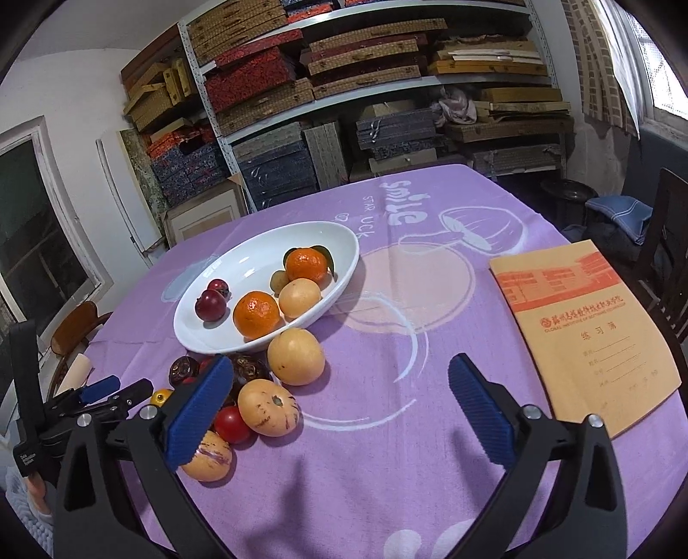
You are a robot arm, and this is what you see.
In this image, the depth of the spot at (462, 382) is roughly 9.5 centimetres.
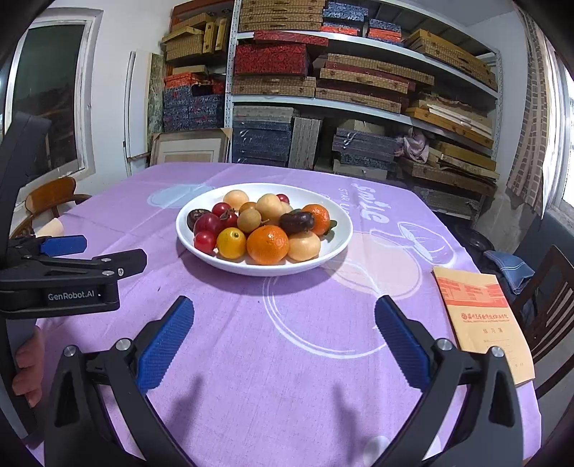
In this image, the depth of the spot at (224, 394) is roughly 13.4 centimetres.
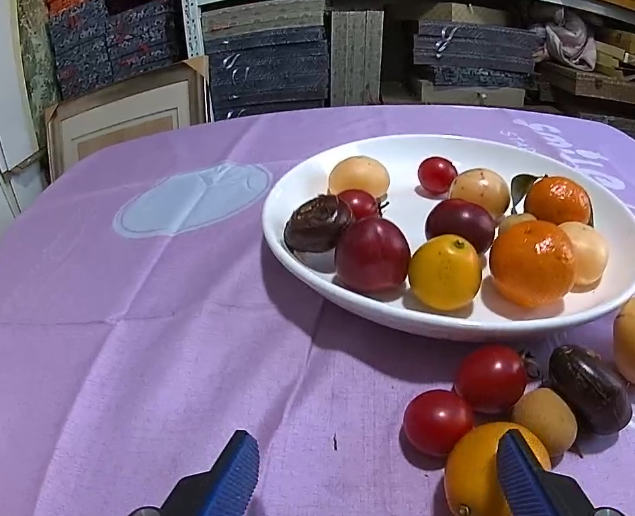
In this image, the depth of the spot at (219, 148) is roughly 52.6 centimetres.
